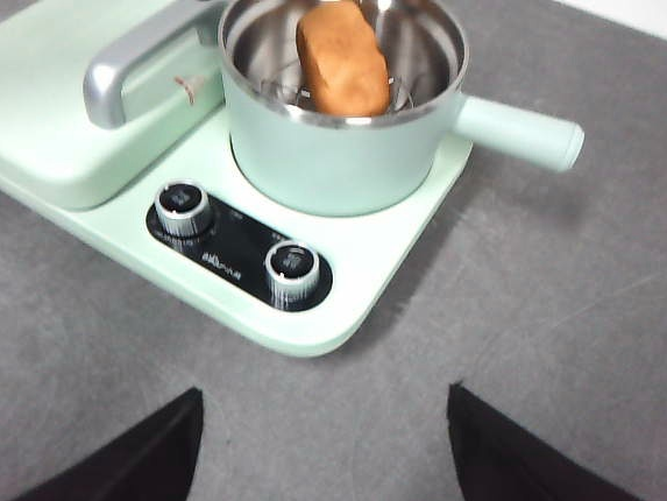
Are my finger tips less than 550 millimetres off from the potato?
A) Yes
B) No
A)

